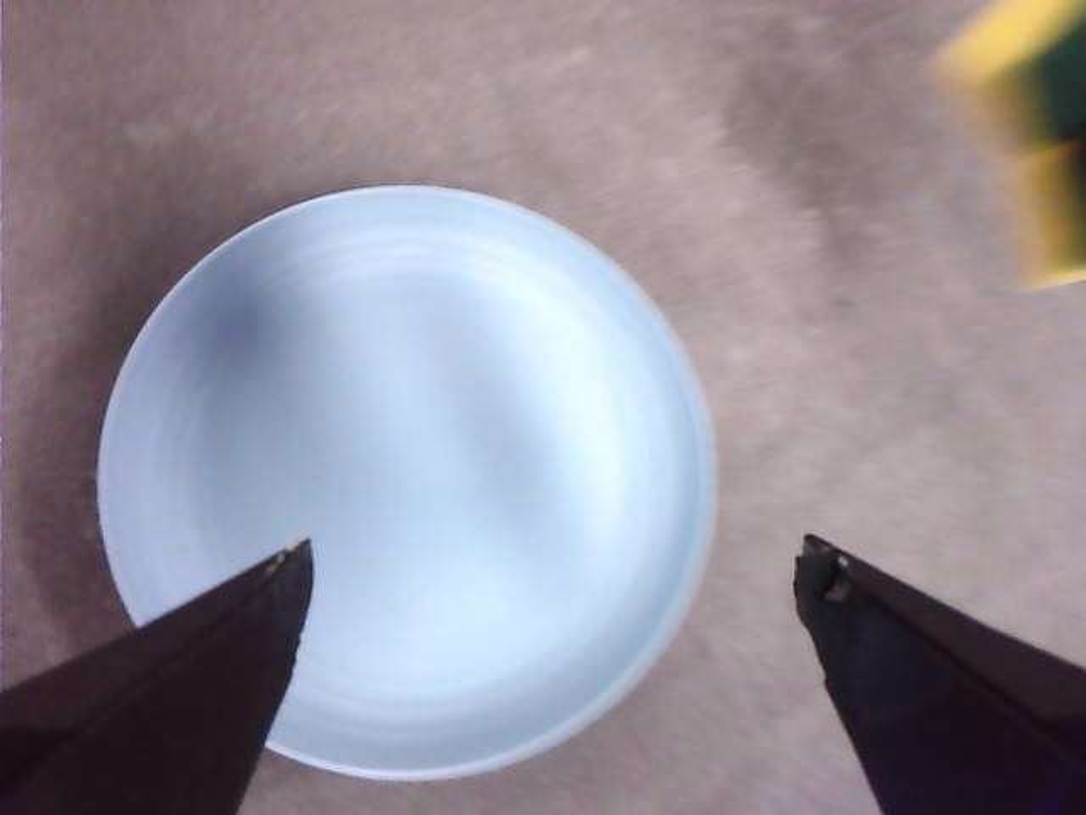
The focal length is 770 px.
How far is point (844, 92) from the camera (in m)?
0.41
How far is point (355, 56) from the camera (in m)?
0.33
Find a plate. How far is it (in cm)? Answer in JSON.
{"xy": [409, 377], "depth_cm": 28.7}
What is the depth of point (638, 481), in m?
0.29
